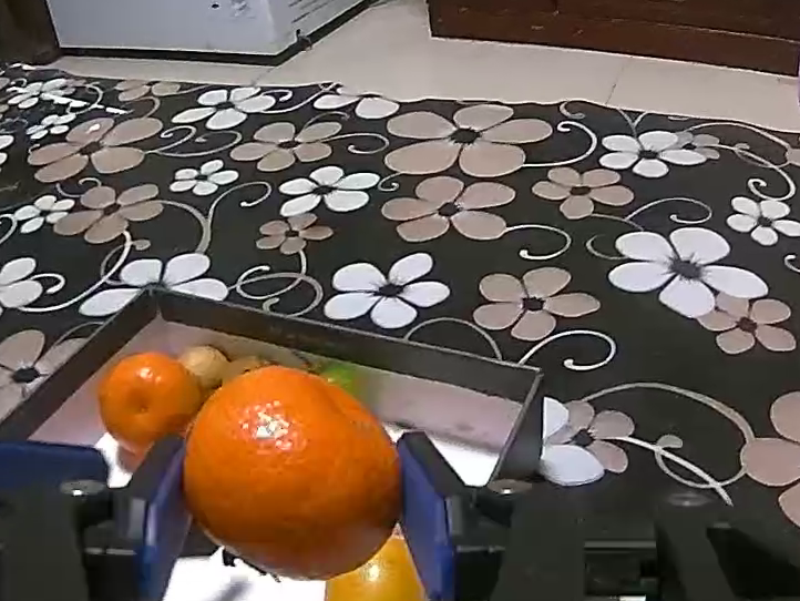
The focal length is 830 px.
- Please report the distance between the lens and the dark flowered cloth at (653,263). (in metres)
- 0.359 metres
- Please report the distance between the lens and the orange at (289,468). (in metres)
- 0.121 metres
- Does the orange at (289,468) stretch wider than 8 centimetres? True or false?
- false
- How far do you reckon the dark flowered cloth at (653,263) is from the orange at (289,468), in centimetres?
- 29.5 centimetres
